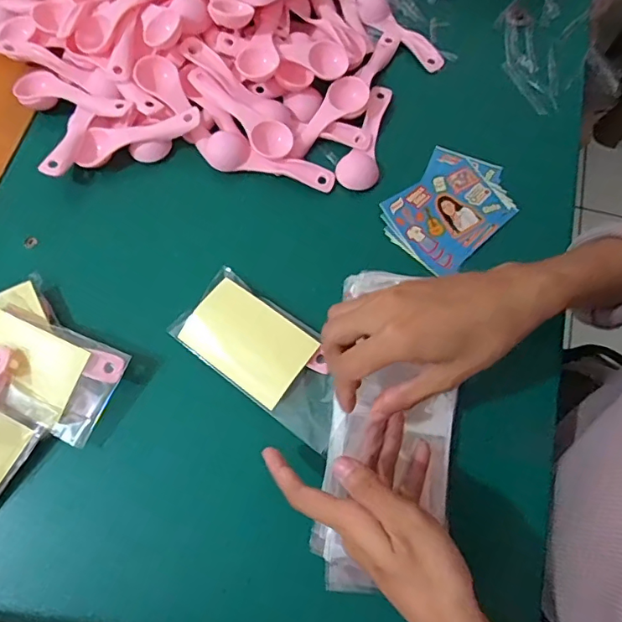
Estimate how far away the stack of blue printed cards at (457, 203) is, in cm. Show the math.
Edges: (501, 166), (412, 258)
Actual size across the view ≈ 10.7 cm
Apparent size = √((501 - 412)² + (258 - 166)²) = 128 px
Focal length ≈ 500 px
Depth = focal length · actual size / apparent size = 500 · 10.7 / 128 = 41.8 cm
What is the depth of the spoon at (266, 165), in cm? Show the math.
Edges: (204, 144), (333, 187)
Actual size across the view ≈ 11.6 cm
Apparent size = √((333 - 204)² + (187 - 144)²) = 136 px
Depth = focal length · actual size / apparent size = 500 · 11.6 / 136 = 42.6 cm
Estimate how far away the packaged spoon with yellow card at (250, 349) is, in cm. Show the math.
Edges: (172, 324), (328, 448)
Actual size across the view ≈ 14.7 cm
Apparent size = √((328 - 172)² + (448 - 324)²) = 199 px
Depth = focal length · actual size / apparent size = 500 · 14.7 / 199 = 36.9 cm
